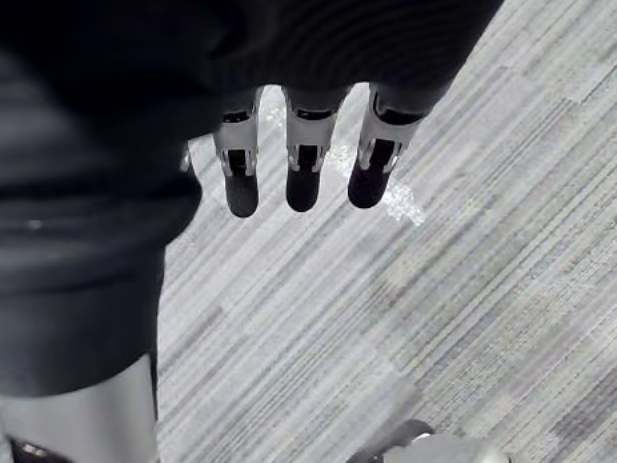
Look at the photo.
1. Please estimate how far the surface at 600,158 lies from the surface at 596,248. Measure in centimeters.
About 12.6 centimeters
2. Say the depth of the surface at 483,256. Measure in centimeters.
About 59.3 centimeters
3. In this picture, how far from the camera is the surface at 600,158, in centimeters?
About 59.0 centimeters
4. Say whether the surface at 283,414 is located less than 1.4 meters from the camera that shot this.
Yes
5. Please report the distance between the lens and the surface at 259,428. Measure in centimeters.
About 60.4 centimeters
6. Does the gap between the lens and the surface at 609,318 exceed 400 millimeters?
Yes
